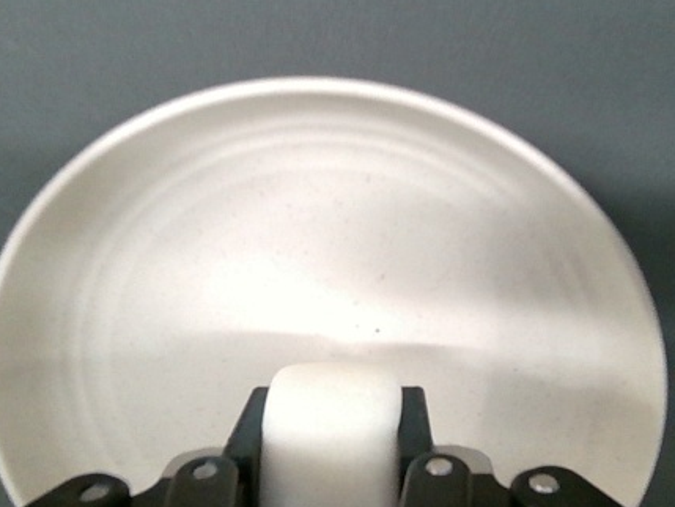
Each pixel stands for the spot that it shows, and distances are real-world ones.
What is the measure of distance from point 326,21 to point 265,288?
83 mm

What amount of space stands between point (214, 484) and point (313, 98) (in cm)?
9.5

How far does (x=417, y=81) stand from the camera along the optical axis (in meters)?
0.170

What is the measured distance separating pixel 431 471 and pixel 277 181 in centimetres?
9.6

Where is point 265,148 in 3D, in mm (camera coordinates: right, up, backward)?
(-21, 30, -177)

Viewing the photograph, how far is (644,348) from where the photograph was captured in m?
0.172

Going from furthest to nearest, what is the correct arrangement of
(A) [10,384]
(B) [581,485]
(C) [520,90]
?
(A) [10,384]
(C) [520,90]
(B) [581,485]

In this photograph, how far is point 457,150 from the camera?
0.167 metres

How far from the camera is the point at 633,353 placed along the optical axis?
174 millimetres

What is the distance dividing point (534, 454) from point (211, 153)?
0.140 meters

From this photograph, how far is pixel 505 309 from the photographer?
0.188 m

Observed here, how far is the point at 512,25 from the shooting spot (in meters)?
0.162

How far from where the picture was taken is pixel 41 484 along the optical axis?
0.198m

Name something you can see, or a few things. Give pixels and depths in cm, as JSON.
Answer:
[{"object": "plate", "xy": [328, 243], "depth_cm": 18.7}, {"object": "small white bun", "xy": [328, 496], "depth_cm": 13.2}]

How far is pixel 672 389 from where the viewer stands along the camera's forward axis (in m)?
0.197

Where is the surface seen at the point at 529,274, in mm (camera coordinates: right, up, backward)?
(58, -6, -181)

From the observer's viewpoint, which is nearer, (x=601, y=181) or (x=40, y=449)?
(x=601, y=181)

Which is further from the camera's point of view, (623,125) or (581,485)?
(623,125)
